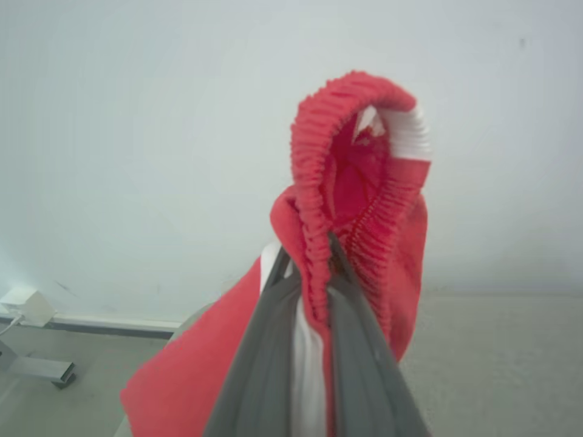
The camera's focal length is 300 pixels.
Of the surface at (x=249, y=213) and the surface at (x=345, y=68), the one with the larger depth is the surface at (x=249, y=213).
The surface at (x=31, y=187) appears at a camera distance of 53.3 centimeters.
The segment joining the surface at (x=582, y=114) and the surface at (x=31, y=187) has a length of 85.1 centimeters.
